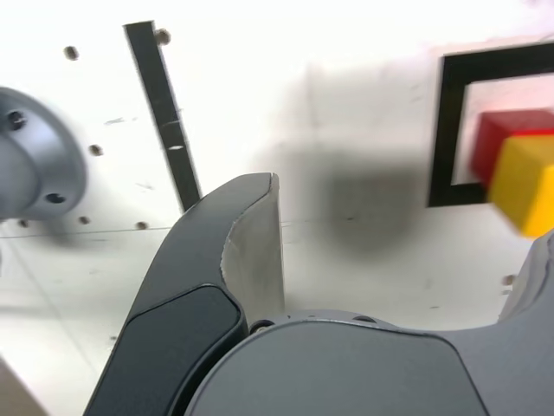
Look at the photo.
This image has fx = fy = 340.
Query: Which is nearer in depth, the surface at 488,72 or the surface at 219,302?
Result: The surface at 219,302
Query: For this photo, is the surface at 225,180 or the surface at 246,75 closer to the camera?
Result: The surface at 246,75
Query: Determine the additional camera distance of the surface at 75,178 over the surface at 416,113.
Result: 0.036 m
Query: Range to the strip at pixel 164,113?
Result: 0.234 m
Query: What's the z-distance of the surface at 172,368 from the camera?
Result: 0.060 m
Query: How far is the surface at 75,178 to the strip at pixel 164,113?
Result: 0.089 m
